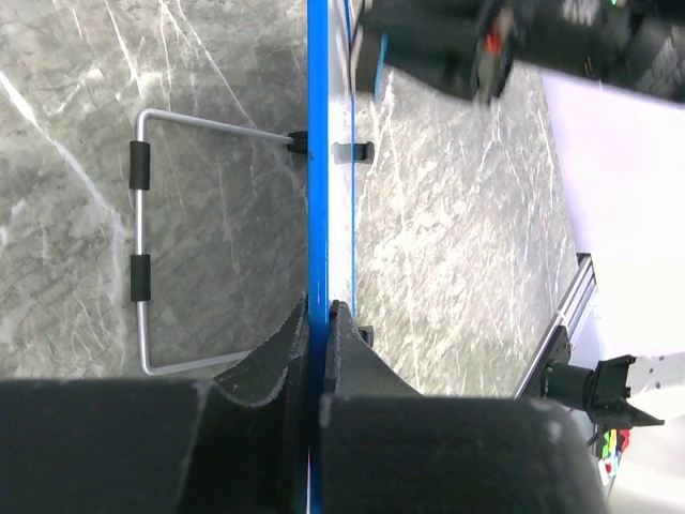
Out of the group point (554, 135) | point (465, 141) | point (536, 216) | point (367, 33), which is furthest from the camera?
point (554, 135)

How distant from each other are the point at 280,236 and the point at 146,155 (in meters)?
0.105

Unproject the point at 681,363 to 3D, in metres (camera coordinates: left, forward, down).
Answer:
(-0.392, 0.477, 0.120)

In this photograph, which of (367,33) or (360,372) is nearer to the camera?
(360,372)

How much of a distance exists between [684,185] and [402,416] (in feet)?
2.657

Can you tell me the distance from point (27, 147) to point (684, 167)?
79.6cm

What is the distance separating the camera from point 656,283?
2.458 feet

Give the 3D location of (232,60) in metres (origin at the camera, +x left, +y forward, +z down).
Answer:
(0.072, 0.276, -0.132)

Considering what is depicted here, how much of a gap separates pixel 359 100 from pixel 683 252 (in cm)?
66.0

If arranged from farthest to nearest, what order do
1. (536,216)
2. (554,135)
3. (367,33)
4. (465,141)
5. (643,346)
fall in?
1. (643,346)
2. (554,135)
3. (536,216)
4. (465,141)
5. (367,33)

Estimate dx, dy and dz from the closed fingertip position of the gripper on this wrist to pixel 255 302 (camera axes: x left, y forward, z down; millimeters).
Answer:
(54, 145, 12)

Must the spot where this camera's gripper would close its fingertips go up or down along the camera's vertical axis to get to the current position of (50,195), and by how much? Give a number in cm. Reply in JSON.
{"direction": "up", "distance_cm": 5.0}

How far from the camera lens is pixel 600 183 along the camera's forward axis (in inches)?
27.96

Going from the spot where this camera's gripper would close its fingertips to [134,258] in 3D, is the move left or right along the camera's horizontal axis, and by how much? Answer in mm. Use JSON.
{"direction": "left", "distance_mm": 111}

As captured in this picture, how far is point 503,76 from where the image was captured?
0.259 meters

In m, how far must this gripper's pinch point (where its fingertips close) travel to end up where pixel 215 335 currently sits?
0.149

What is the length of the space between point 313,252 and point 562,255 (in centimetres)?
69.8

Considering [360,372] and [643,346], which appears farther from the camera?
[643,346]

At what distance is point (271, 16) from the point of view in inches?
11.64

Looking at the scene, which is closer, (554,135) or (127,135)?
(127,135)

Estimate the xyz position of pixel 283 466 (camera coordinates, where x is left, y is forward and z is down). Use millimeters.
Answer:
(9, 62, 31)

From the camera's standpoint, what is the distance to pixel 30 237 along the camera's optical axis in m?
0.204

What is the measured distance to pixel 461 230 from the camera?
1.569 ft

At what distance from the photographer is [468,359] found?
49.5 centimetres

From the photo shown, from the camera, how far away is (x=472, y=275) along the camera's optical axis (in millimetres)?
498

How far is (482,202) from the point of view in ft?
1.667

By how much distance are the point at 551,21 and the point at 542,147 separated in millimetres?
439
